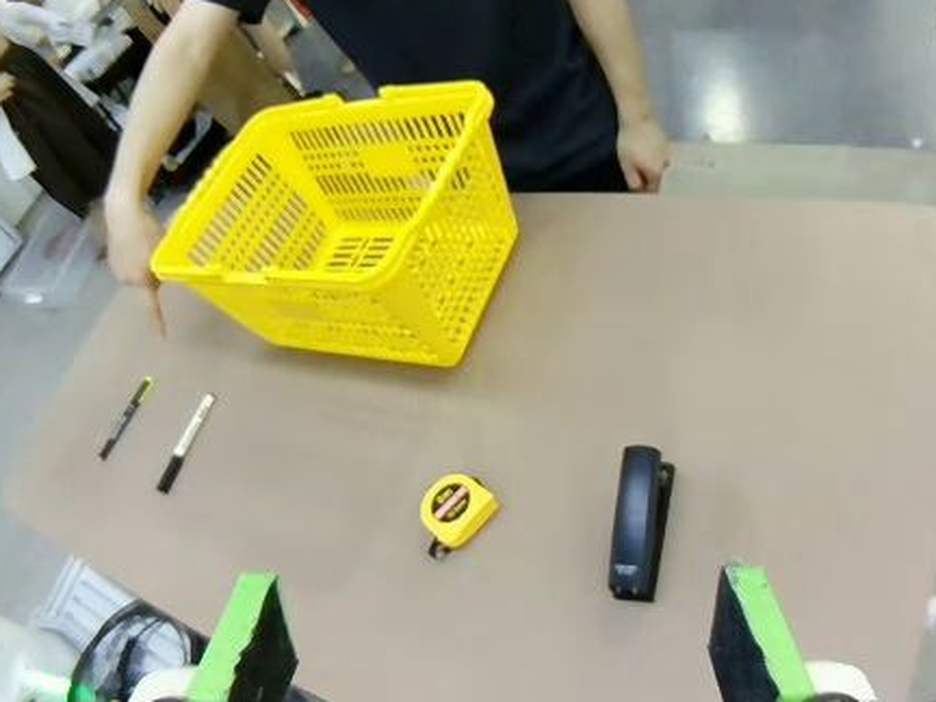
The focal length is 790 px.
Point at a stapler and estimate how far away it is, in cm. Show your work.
Position in the image: (640, 521)
Edge pixels: (629, 601), (651, 446)
Span in pixels = √((651 - 629)² + (601 - 446)²) = 157 px
Physical span ≈ 12.0 cm
Depth = focal length · physical span / span in pixels = 790 · 12.0 / 157 = 60.4 cm
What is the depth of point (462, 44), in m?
0.914
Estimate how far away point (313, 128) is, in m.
0.894
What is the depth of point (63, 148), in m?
2.132
